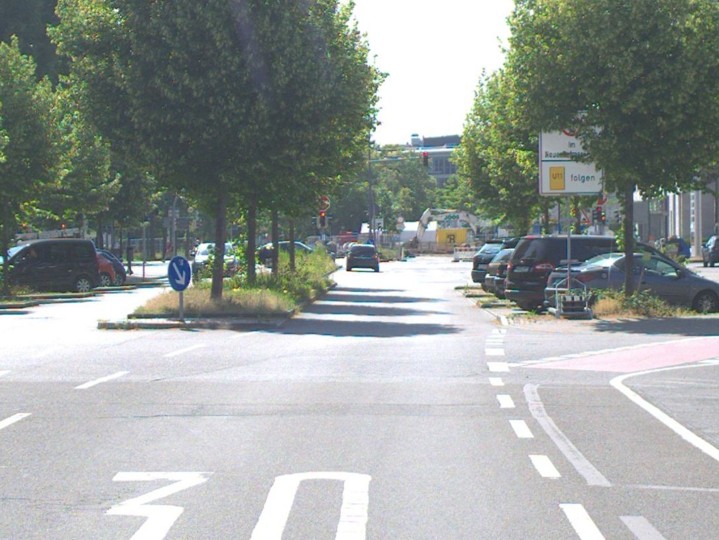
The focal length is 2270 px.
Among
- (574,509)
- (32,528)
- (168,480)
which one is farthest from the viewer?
(168,480)

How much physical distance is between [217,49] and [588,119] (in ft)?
26.0

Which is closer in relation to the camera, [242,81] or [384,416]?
[384,416]

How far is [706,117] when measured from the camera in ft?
140

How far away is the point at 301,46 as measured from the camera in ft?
140

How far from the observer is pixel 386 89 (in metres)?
43.6

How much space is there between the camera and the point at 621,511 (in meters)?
12.7

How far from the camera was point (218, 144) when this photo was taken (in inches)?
1705

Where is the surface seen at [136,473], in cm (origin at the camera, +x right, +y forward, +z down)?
(-143, 1461, 130)

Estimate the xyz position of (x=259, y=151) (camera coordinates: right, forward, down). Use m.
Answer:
(-1.89, 42.83, -2.22)

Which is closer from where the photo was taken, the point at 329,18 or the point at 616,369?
the point at 616,369

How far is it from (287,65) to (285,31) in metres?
0.69

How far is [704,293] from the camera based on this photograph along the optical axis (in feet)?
152

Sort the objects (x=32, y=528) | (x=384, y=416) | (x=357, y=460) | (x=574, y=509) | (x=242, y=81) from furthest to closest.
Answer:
(x=242, y=81) → (x=384, y=416) → (x=357, y=460) → (x=574, y=509) → (x=32, y=528)

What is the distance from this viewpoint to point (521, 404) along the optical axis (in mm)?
20483

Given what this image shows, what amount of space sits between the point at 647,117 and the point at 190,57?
8726 millimetres

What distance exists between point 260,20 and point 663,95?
7583 millimetres

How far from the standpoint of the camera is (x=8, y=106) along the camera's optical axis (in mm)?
55258

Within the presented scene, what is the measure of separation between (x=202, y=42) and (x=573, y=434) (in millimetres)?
25728

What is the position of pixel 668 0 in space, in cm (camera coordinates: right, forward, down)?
(575, 4227, -499)

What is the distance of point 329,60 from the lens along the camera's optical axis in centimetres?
4243

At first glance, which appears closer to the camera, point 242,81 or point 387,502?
point 387,502

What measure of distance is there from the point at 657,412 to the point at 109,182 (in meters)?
58.6
